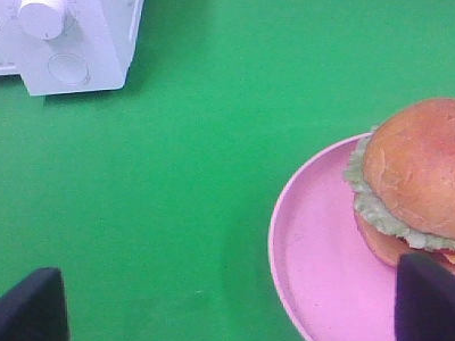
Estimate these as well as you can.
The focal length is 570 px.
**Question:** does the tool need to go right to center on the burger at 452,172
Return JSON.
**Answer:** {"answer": true}

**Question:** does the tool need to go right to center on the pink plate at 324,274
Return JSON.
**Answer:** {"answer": true}

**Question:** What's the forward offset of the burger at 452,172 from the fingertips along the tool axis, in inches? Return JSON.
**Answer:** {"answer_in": 7.9}

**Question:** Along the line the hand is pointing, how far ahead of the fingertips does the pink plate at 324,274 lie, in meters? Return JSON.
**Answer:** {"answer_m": 0.238}

